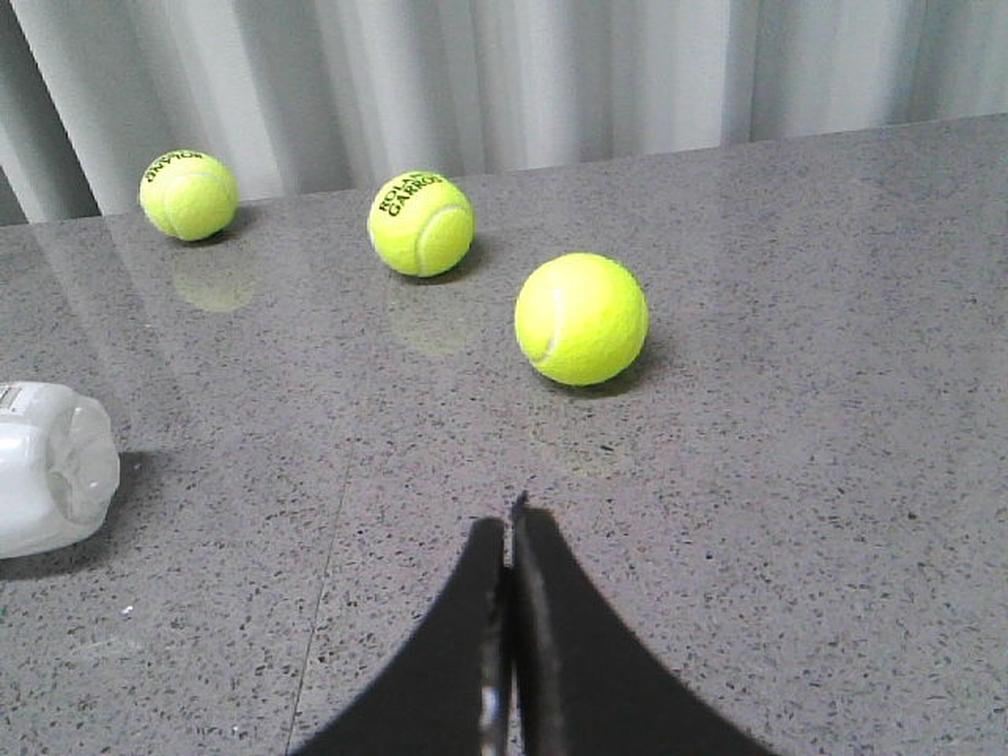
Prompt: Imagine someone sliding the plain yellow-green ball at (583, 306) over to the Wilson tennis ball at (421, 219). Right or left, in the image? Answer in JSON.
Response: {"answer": "left"}

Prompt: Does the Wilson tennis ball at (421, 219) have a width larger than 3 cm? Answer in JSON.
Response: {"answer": true}

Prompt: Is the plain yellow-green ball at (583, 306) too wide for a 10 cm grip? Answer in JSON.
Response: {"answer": false}

